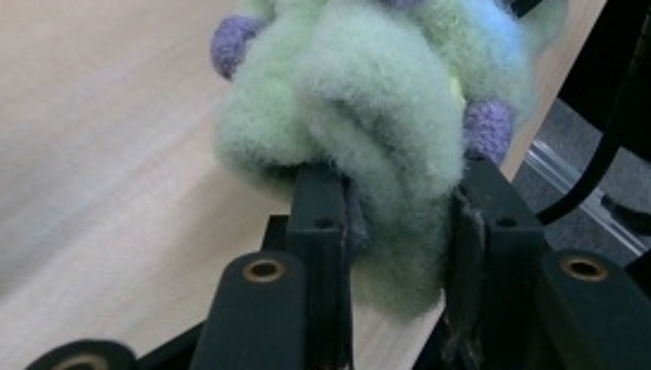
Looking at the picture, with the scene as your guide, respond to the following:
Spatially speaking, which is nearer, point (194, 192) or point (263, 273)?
point (263, 273)

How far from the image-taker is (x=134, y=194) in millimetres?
165

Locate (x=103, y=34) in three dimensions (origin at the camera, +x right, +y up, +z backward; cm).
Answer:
(-8.0, 5.4, -18.7)

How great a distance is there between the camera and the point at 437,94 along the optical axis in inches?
3.31

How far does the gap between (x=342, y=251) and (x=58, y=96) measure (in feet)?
0.445

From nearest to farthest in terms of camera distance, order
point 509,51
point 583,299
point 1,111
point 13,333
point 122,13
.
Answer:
point 583,299, point 509,51, point 13,333, point 1,111, point 122,13

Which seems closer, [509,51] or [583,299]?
[583,299]

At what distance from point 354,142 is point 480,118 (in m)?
0.026

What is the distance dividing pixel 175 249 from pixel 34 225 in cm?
3.9

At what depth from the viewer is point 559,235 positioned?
1.233 meters

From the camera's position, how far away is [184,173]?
174 mm

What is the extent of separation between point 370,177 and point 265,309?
0.108 feet

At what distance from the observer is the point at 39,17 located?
0.590ft

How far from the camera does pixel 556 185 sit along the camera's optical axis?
51.75 inches

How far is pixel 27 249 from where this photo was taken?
0.480 feet

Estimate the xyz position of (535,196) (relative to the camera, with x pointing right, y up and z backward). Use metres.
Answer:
(0.521, -0.030, -1.262)

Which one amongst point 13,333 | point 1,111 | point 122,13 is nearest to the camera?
point 13,333

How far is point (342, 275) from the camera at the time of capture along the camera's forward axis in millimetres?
75

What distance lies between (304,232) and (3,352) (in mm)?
104

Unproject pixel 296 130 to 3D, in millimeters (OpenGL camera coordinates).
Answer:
(-5, 9, -87)

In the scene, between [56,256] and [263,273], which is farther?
[56,256]

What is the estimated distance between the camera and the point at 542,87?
274 millimetres
